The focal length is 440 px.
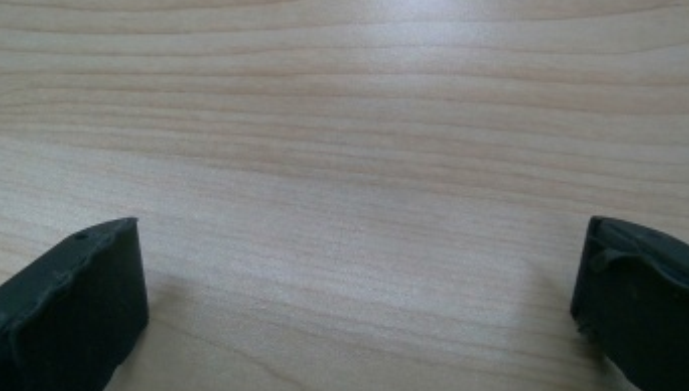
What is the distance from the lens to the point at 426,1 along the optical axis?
14.3 centimetres

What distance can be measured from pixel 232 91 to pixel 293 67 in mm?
19

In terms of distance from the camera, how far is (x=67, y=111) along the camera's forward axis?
118mm

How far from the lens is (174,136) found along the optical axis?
116 millimetres

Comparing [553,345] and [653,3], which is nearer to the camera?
[553,345]

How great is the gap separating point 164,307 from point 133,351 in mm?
11

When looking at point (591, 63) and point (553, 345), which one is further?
point (591, 63)

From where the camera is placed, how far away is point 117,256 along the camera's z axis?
0.071 metres

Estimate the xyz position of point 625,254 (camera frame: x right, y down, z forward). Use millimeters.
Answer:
(45, 10, 72)

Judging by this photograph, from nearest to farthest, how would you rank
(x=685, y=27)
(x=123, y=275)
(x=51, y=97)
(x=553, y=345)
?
(x=123, y=275) → (x=553, y=345) → (x=51, y=97) → (x=685, y=27)

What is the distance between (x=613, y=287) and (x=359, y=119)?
7.1 cm

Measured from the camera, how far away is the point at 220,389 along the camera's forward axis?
8.7 cm

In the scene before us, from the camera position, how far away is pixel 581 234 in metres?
0.107

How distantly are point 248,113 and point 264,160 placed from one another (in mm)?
16

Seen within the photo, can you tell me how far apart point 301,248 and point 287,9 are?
8.1 cm

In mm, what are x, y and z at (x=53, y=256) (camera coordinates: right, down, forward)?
(-45, 9, 64)

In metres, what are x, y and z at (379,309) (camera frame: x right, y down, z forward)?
(0.008, 0.025, 0.096)

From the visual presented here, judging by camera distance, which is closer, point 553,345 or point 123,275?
point 123,275

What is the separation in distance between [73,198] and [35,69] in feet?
0.160

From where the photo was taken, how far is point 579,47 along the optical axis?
0.136 meters

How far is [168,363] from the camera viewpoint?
89mm

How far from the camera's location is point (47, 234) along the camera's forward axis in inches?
3.99

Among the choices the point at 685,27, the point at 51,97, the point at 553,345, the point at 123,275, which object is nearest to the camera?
the point at 123,275
